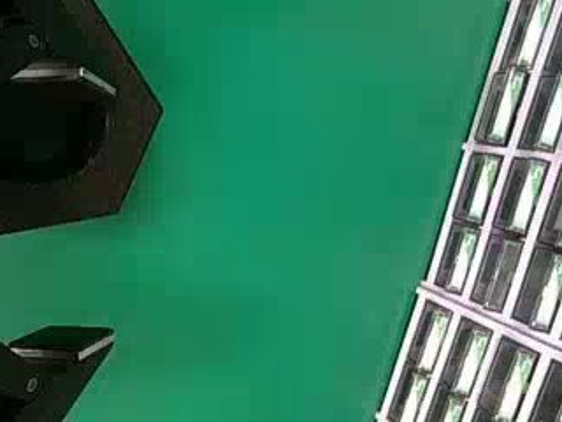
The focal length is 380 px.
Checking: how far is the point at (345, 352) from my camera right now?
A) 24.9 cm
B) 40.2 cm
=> B) 40.2 cm
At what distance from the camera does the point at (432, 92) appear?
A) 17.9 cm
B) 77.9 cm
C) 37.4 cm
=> C) 37.4 cm
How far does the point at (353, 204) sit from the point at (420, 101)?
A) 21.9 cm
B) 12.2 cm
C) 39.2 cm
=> B) 12.2 cm
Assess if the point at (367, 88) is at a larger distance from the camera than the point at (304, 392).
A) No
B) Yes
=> A) No
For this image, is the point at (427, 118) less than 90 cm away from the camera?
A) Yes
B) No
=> A) Yes
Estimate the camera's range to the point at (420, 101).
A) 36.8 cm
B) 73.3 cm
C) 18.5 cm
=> A) 36.8 cm
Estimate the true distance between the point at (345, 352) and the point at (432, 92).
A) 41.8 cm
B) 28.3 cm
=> B) 28.3 cm
